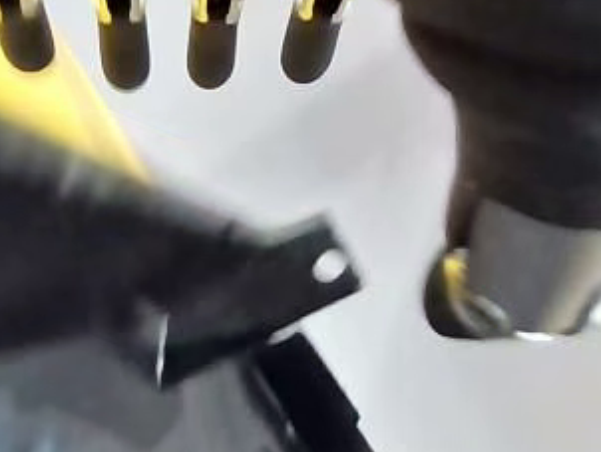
[INFO] the spot at (148, 417)/the spot at (454, 373) farther from lens: The spot at (454, 373).
[INFO] distance camera to the spot at (62, 265): 104 mm.
[INFO] the spot at (532, 227)/the spot at (40, 208) closer to camera: The spot at (532, 227).
